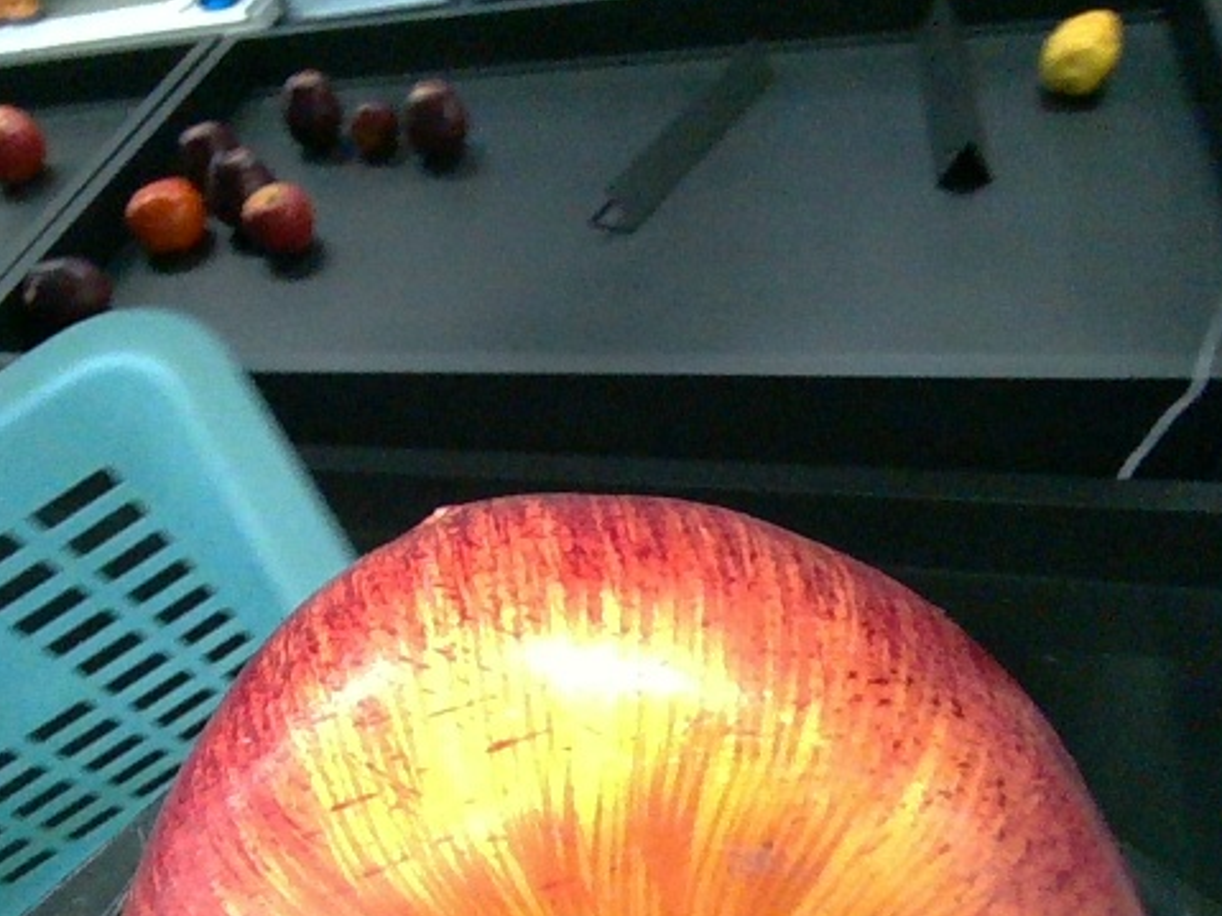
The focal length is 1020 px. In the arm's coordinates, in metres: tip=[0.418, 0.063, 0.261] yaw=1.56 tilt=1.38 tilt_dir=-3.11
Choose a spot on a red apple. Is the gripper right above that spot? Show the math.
Red apple: pixel (639, 863)
Where the gripper would land: (606, 819)
Gap right in the picture ≈ 0.004 m
Gap up in the picture ≈ -0.027 m
Picture right, in the arm's axes = (cos(yaw), sin(yaw)) = (cos(1.56), sin(1.56)) = (0.011, 1.000)
Picture up, in the arm's axes = (-sin(yaw), cos(yaw)) = (-1.000, 0.011)
Move = gap right × picture right + gap up × picture up = 0.004 × (0.011, 1.000) + (-0.027) × (-1.000, 0.011) = (0.027, 0.004) m
New position = tip + move = (0.418, 0.063) + (0.027, 0.004) = (0.445, 0.067) m
Distance to move = √(0.027² + 0.004²) = 0.027 m
Lined up (within 0.02 m)? 0.027 ≥ 0.02, so no
